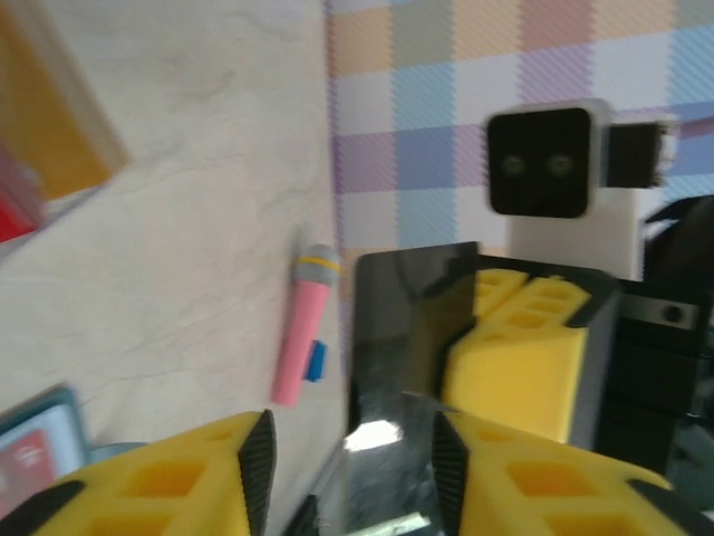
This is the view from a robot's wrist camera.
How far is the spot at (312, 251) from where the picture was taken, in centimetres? Depth: 48.2 cm.
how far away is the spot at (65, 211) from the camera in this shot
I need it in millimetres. Roughly 231 mm from the viewpoint.
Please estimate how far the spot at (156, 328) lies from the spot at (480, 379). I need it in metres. It's about 0.246 m.
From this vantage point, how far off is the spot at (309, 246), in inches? I'd say 21.3 in.
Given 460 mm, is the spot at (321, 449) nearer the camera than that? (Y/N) N
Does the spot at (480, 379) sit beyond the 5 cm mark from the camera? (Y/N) Y
